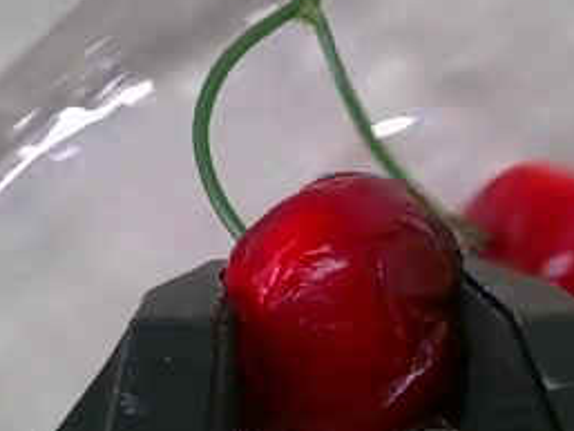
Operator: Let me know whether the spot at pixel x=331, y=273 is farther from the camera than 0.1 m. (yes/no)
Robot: no
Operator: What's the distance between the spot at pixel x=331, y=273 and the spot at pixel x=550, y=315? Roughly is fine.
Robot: Around 0.02 m, point to point.
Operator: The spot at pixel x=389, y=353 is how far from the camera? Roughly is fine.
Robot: Looks like 0.08 m.
